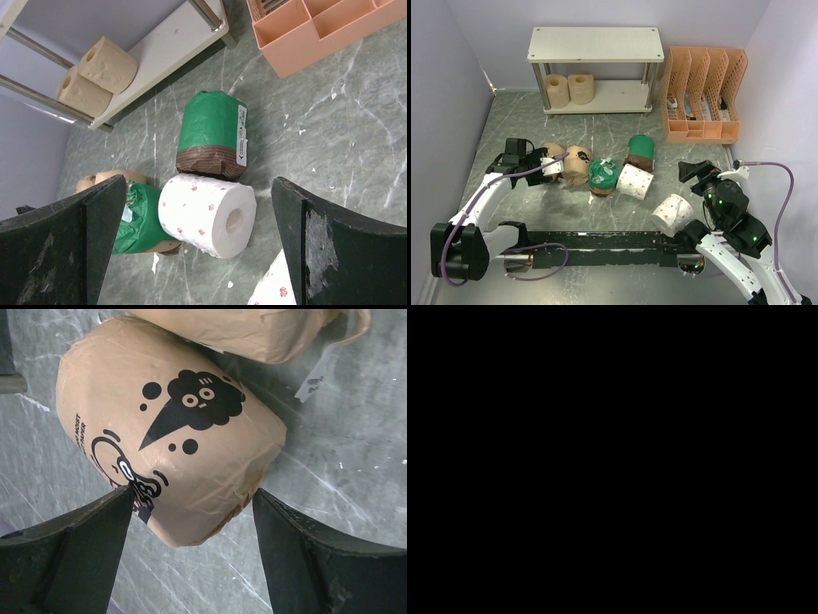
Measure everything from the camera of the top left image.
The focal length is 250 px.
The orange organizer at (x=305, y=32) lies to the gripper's right.
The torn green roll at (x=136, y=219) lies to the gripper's left.
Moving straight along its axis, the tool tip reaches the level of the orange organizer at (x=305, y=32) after 12 inches.
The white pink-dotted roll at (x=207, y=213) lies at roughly 13 inches from the camera.
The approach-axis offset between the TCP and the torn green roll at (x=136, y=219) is 3 inches.
